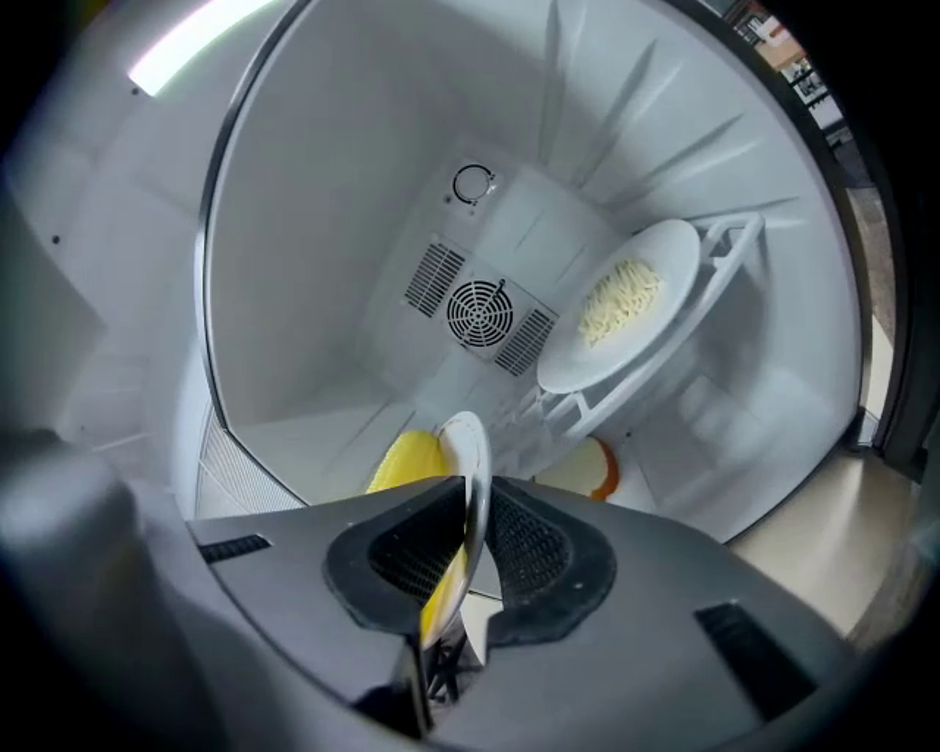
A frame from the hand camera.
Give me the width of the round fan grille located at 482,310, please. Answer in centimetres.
Maybe 7.8 centimetres.
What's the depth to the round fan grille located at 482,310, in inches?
9.8 inches.
